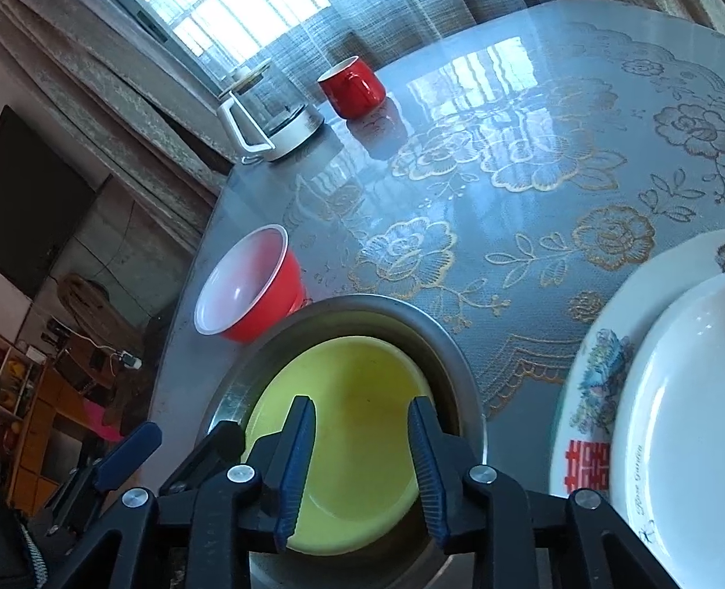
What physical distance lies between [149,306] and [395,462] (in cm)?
173.4

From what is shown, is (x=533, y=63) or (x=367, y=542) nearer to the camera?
(x=367, y=542)

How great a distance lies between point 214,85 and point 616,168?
107.5 cm

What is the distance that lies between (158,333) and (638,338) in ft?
5.68

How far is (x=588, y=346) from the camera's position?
0.12 metres

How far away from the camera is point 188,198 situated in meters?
1.11

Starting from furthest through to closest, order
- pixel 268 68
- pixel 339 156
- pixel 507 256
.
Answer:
1. pixel 268 68
2. pixel 339 156
3. pixel 507 256

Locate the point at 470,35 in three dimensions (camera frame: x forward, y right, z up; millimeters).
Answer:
(565, 220, 531)

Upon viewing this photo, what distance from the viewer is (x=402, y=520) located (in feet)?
0.42

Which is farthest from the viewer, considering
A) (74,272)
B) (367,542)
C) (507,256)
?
(74,272)

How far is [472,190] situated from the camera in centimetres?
28.6

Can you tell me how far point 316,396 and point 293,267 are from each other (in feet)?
0.39

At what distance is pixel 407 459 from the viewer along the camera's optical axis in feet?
0.59

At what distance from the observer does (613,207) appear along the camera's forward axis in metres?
0.20

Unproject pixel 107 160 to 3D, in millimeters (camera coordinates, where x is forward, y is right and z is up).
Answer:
(907, -843, 458)

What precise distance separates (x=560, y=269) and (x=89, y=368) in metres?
2.33

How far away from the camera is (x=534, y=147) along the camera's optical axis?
27.6cm

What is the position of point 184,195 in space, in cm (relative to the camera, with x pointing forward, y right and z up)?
(110.0, -61.8, 34.9)

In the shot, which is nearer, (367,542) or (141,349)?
(367,542)

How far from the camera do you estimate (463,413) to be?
12.9 centimetres

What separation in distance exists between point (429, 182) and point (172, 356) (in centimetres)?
37.3

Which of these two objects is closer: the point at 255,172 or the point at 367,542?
the point at 367,542

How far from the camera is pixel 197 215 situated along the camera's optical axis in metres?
1.17
